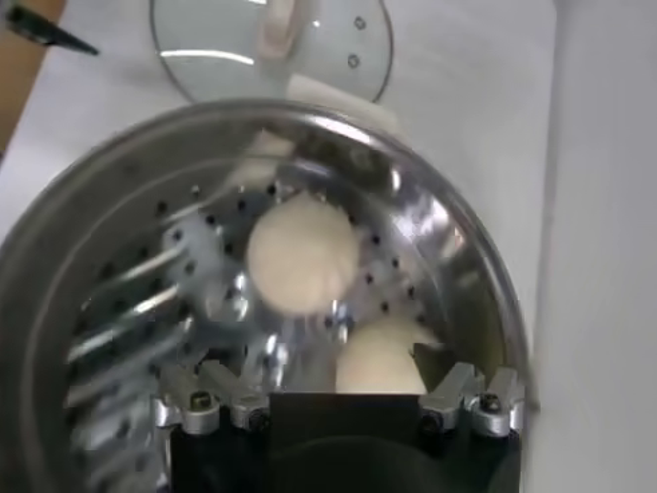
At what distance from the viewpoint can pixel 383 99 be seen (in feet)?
1.717

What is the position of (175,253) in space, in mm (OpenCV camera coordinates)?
(-99, 5, 283)

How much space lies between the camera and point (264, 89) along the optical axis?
19.09 inches

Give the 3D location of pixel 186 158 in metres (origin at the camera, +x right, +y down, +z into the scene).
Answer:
(-0.091, -0.056, 0.280)

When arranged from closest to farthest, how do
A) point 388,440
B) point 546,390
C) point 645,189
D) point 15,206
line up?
1. point 388,440
2. point 15,206
3. point 645,189
4. point 546,390

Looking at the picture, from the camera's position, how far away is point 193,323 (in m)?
0.277

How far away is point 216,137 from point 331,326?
143 mm

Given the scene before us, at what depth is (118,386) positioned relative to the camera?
257mm

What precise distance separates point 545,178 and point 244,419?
531mm

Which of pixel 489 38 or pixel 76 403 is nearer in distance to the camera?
pixel 76 403

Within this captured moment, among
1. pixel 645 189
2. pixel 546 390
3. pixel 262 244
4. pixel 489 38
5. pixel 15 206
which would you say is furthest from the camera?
pixel 489 38

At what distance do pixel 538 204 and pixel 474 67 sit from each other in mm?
190

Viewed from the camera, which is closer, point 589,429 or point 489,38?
point 589,429

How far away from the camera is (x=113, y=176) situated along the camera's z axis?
9.23 inches

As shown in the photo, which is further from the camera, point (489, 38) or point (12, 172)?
point (489, 38)

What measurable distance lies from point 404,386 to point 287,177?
0.159 metres

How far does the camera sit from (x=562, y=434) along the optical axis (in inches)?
17.96

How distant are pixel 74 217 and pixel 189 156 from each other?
7.8 cm

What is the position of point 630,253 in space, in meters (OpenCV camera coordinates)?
(0.290, 0.007, 0.436)

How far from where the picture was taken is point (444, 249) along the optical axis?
29.1 cm

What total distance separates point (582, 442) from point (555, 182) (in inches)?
11.73

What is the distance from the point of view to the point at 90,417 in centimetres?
24.9

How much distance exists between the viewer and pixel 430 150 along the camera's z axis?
1.723 feet
